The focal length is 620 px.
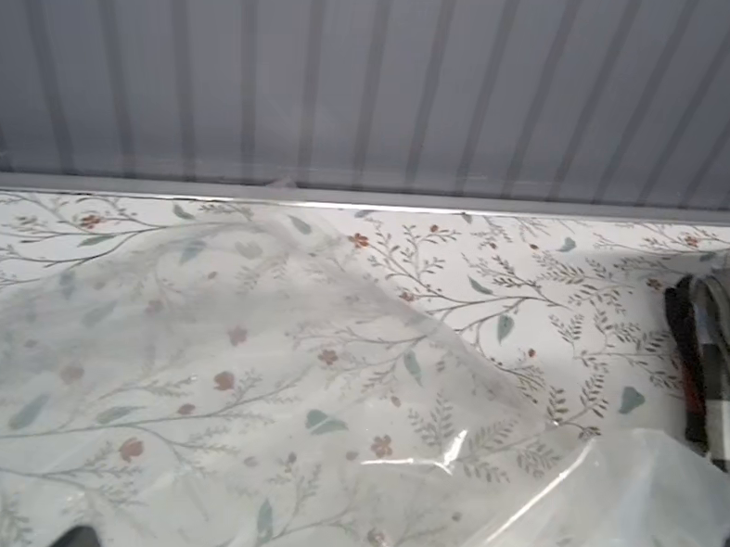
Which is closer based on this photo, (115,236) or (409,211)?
(115,236)

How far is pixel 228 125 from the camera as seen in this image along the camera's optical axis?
57.8cm

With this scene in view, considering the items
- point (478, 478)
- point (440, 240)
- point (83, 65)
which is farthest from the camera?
point (440, 240)

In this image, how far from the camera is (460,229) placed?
24.30 inches

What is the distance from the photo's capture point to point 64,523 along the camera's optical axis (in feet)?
1.36

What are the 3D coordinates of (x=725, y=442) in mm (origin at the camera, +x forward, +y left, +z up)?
(391, -229, -99)

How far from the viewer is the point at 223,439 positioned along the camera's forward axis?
1.502 feet

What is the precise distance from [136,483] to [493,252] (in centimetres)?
35.4

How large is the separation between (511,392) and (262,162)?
30.7 centimetres

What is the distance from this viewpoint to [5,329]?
490mm

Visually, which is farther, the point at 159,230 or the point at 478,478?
the point at 159,230

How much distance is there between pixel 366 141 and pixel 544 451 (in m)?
0.31

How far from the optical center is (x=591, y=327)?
56.4 cm

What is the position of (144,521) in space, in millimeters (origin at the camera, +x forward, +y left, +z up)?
(420, 136, -142)

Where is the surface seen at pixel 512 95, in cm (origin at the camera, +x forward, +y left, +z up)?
(57.4, -14.2, 16.1)

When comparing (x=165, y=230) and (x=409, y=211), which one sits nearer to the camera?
(x=165, y=230)

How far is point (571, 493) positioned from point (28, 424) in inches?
14.99

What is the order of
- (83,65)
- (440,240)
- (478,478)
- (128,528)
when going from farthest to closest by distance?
1. (440,240)
2. (83,65)
3. (478,478)
4. (128,528)

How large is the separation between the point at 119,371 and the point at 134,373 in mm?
10

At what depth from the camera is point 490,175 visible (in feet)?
2.12

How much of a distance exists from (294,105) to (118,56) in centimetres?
15.0

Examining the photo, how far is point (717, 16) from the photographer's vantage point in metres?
0.53

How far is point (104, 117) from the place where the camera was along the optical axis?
56.3 centimetres
